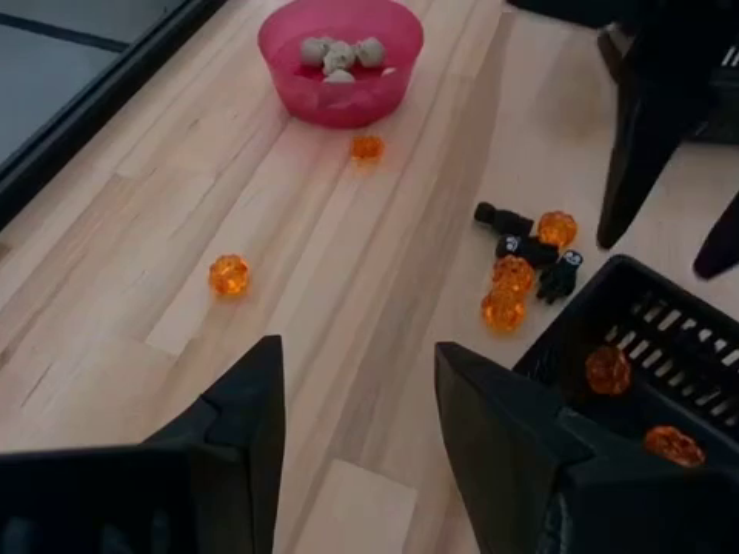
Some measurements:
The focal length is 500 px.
From where the picture was taken, the pink bowl at (x=342, y=62) is about 38.1 cm away.
The surface at (x=107, y=211) lies at roughly 31.5 cm from the camera.
The surface at (x=504, y=111) has a depth from the camera of 37.8 cm.
The estimated depth of the surface at (x=17, y=310) from the camera is 27.2 cm.
Looking through the camera, the surface at (x=37, y=350) is about 25.9 cm away.
The surface at (x=459, y=342) is at a depth of 27.0 cm.
